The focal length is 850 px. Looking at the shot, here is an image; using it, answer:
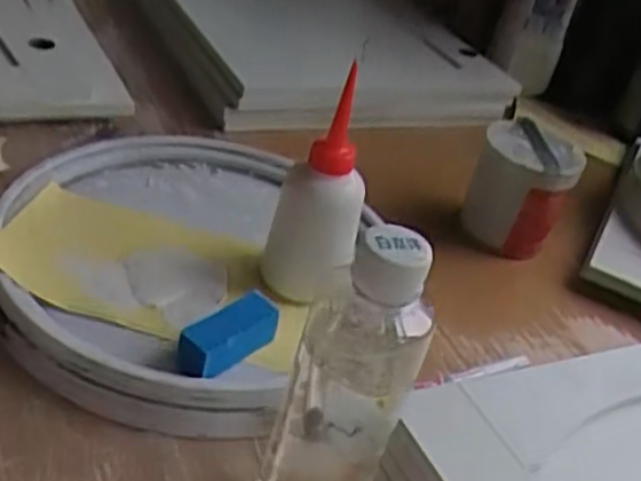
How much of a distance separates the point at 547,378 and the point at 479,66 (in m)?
0.523

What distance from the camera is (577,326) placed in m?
0.737

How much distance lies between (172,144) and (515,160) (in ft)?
0.920

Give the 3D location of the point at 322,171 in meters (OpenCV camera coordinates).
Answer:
(0.001, -0.046, 0.563)

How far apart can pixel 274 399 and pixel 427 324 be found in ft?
0.482

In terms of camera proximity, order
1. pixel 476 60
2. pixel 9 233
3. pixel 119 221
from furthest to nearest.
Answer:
pixel 476 60, pixel 119 221, pixel 9 233

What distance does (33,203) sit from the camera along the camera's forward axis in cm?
57.6

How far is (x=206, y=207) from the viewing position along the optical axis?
0.689 m

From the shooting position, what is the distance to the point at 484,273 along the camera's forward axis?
2.335 feet

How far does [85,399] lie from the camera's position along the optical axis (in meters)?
0.498

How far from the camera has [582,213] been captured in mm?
786

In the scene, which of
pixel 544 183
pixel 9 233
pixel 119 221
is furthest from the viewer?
pixel 544 183

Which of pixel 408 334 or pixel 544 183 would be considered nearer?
pixel 408 334

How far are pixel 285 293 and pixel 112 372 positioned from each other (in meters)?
0.151

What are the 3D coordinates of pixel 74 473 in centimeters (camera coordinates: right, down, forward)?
(-13.3, 12.7, 45.7)

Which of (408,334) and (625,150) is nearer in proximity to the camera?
(408,334)

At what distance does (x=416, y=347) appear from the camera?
14.63 inches

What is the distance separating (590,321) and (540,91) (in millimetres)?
398

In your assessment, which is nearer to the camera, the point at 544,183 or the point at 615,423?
the point at 615,423

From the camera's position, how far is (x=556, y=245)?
2.451 feet

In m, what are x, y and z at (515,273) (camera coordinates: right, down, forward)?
(0.164, 0.027, 0.720)

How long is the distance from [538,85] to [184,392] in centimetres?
69.8

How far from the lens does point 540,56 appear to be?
1000mm
